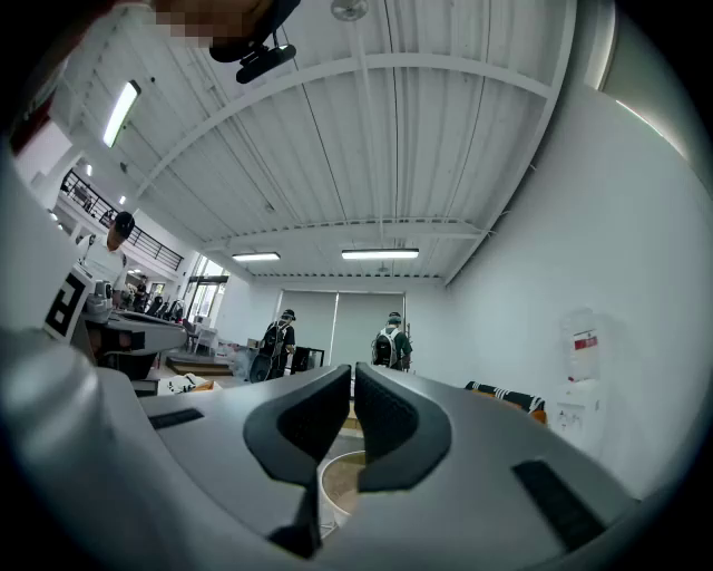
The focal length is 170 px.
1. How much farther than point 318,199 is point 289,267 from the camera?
6.7 feet
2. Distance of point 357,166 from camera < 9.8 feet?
yes
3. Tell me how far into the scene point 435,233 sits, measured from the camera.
7.2 feet
